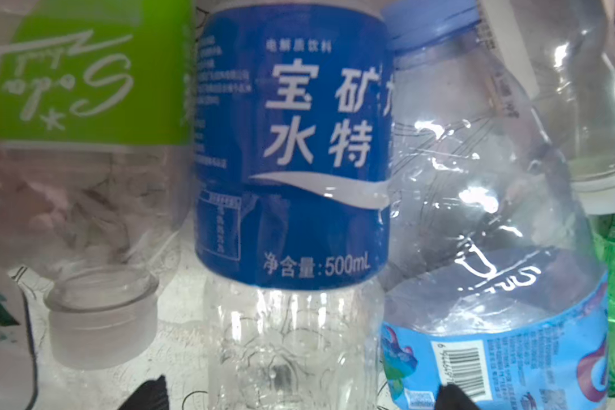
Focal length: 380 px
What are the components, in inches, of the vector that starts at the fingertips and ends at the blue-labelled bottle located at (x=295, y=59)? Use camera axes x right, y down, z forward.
-0.1, -3.2, 0.1

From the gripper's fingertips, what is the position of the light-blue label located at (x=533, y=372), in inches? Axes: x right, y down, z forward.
3.6, 0.7, 2.2

